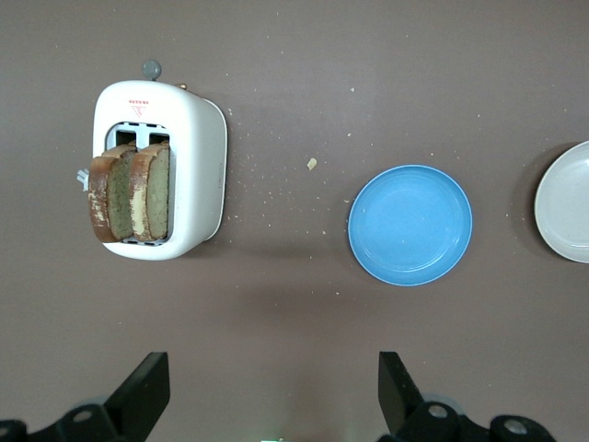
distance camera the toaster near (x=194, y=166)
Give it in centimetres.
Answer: approximately 44.0 centimetres
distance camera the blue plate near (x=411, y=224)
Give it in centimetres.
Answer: approximately 59.0 centimetres
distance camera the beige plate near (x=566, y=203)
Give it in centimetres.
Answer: approximately 56.5 centimetres
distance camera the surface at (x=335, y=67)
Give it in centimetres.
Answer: approximately 55.4 centimetres
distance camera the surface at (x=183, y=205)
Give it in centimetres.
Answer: approximately 44.1 centimetres
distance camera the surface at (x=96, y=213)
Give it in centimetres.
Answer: approximately 37.3 centimetres
